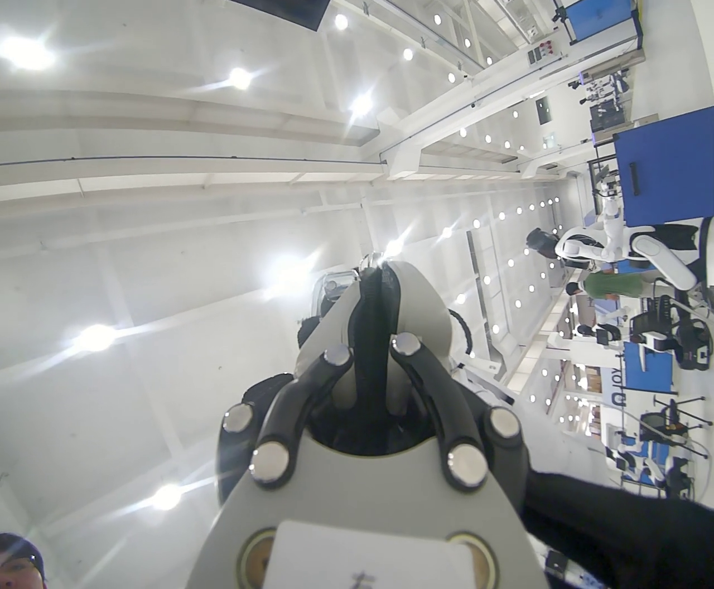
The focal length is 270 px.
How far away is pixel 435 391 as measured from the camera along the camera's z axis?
7.3 cm

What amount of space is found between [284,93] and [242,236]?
204.2cm

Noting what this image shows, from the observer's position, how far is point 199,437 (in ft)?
8.759

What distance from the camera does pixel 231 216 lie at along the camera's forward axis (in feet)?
10.074

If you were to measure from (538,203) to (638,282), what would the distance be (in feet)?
20.317

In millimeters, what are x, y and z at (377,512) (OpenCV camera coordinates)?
(3, 47, 50)

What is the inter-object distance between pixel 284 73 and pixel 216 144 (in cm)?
137.4

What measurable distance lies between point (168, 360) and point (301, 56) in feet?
14.031

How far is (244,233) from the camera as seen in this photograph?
315.3 centimetres

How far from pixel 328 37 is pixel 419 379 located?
5.351 meters

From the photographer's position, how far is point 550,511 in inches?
2.52

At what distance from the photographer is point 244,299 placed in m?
3.064

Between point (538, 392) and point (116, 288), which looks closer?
point (116, 288)

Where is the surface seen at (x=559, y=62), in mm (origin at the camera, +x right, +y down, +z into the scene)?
(2751, -3074, 3488)

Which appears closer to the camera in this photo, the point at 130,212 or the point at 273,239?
the point at 130,212

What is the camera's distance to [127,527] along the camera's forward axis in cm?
215.8

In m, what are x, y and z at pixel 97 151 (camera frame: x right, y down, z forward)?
(-2.745, -1.307, 2.431)

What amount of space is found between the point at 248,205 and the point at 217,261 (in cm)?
80.3

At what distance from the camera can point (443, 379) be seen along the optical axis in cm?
7.7

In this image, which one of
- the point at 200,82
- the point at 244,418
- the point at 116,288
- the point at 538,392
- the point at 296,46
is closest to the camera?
the point at 244,418

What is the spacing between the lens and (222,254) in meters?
2.996

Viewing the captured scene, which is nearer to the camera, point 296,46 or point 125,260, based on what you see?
point 125,260

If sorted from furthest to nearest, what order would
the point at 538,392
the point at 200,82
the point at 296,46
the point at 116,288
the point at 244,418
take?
the point at 538,392 > the point at 296,46 > the point at 200,82 > the point at 116,288 > the point at 244,418
